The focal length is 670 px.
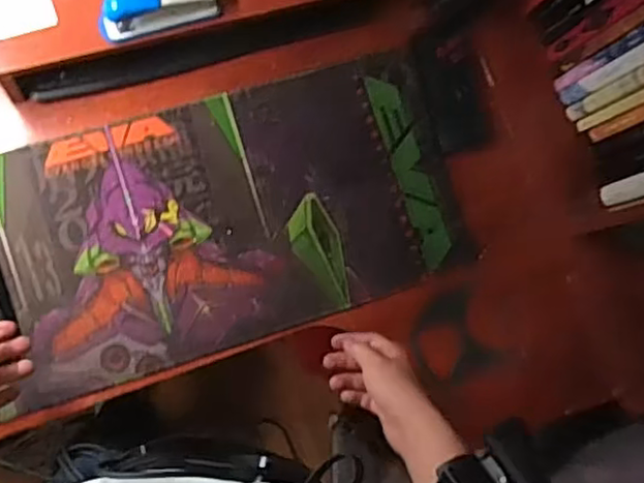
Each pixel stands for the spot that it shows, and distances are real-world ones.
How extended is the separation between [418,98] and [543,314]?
1.056 ft

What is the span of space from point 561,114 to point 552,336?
285 mm

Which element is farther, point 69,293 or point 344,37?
point 344,37

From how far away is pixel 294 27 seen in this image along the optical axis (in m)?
0.855

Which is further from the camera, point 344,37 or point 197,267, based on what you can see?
point 344,37

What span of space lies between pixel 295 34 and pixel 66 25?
28.8cm

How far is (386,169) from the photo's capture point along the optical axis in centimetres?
86.4

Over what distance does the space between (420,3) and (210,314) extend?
0.468 meters

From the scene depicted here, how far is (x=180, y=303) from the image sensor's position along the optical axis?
77.7cm

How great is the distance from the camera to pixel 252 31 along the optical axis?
0.846m

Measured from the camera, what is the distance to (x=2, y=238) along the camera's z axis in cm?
73.4

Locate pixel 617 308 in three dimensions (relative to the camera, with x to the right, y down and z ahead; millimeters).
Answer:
(369, 86, 906)

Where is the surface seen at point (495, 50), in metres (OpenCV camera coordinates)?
(0.216, -0.243, 0.903)

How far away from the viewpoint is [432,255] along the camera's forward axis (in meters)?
0.862

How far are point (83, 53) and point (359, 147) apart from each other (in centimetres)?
35.2

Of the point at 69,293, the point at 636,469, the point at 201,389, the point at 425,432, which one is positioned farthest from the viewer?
the point at 201,389

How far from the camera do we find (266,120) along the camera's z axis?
84.6 centimetres

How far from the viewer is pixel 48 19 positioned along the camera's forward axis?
68.6 centimetres

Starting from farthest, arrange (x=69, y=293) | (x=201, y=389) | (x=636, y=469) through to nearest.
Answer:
1. (x=201, y=389)
2. (x=636, y=469)
3. (x=69, y=293)

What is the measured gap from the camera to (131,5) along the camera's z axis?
674 millimetres

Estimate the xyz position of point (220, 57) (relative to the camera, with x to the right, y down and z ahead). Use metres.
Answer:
(-0.129, -0.230, 0.838)

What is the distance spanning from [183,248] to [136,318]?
99 millimetres
